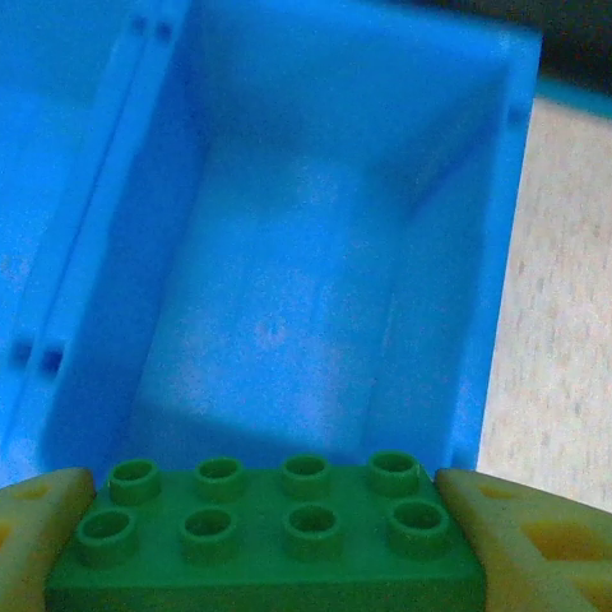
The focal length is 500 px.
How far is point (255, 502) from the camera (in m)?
0.081
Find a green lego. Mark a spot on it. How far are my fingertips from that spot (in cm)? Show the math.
Where the fingertips would meet: at (265, 496), depth: about 9.3 cm
Green lego: at (305, 536), depth: about 6.9 cm
Ahead = object depth - fingertip depth = 6.9 - 9.3 = -2.4 cm
Right of the fingertips: about 0.5 cm
Down from the fingertips: about -0.3 cm
Total distance = sqrt(ahead^2 + right^2 + down^2) = sqrt((-2.4)^2 + 0.5^2 + (-0.3)^2) = 2.5 cm
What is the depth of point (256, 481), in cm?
8.7
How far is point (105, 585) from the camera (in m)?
0.066
